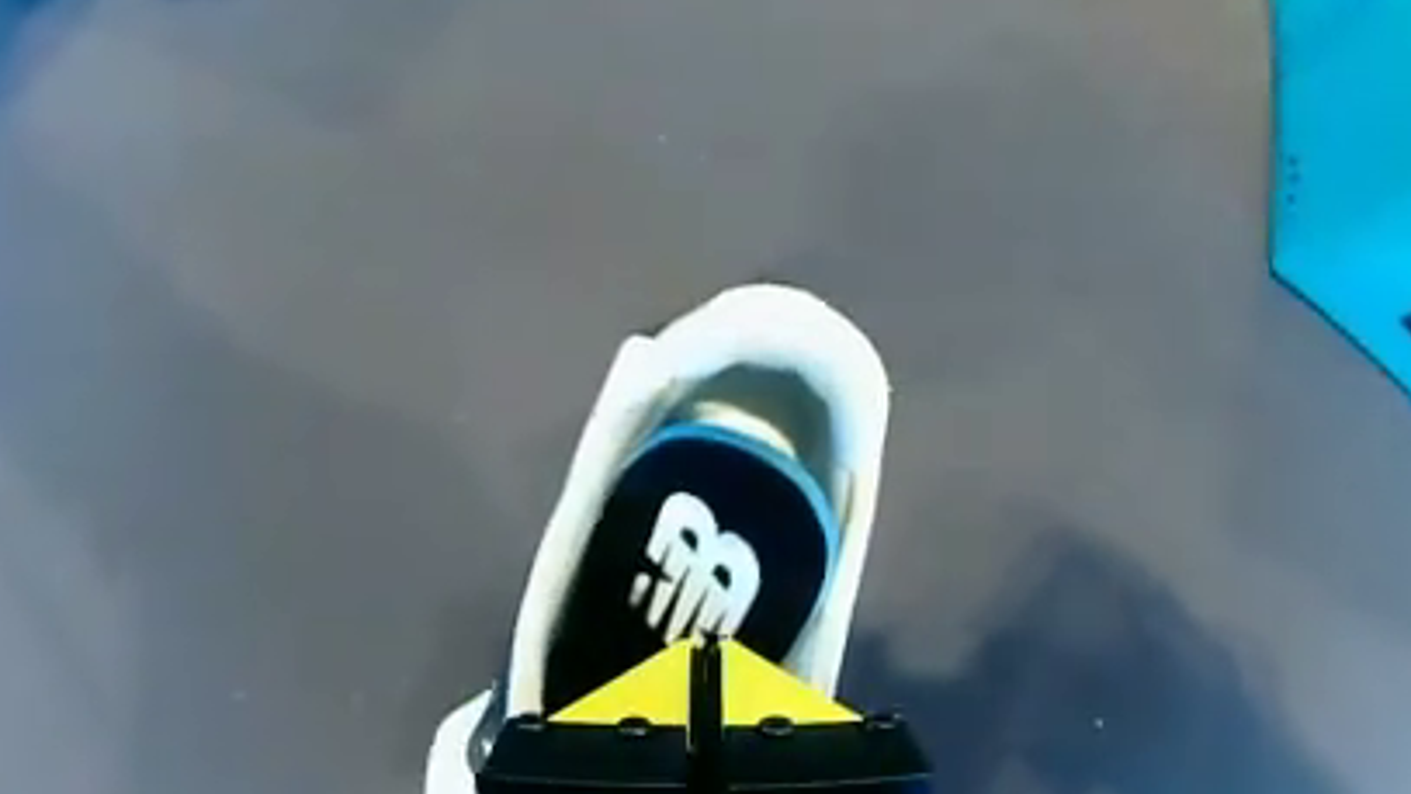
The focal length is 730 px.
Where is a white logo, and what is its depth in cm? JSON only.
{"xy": [702, 573], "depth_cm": 16.0}
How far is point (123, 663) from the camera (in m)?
0.217
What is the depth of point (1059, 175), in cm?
29.1
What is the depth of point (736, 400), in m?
0.155
